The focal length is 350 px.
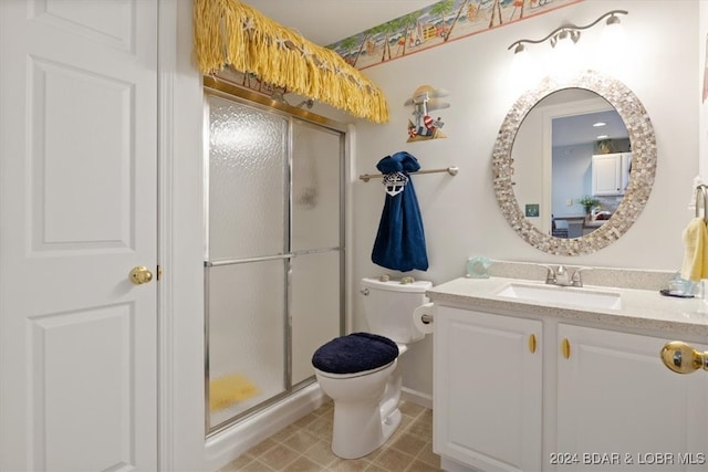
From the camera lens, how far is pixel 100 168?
1256 millimetres

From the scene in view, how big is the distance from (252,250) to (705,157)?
1.98 m

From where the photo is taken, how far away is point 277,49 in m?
1.65

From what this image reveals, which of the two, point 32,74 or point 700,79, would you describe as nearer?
point 32,74

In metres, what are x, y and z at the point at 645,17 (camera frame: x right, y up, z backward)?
(1.29, 0.97, -1.56)

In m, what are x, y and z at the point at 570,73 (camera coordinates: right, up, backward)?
(1.05, 0.79, -1.71)

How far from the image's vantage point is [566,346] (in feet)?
4.21

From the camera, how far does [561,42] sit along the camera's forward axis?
5.65 feet

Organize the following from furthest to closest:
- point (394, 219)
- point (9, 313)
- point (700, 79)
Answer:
1. point (394, 219)
2. point (700, 79)
3. point (9, 313)

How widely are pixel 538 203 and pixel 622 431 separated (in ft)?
3.40

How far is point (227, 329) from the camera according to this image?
1.79m

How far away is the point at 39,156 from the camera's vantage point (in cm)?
113

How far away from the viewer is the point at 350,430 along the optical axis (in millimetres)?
1721

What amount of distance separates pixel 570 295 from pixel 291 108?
173cm

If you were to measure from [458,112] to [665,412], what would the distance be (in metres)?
1.64

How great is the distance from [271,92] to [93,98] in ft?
3.92

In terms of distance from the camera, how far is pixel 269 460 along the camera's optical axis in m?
1.70

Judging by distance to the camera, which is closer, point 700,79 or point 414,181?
point 700,79

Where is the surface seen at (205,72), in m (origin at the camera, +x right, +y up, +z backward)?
(-0.63, 0.69, -1.49)

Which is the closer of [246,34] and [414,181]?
[246,34]

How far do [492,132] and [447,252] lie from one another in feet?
2.37

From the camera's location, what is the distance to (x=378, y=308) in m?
2.11

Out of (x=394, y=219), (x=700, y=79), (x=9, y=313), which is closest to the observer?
(x=9, y=313)
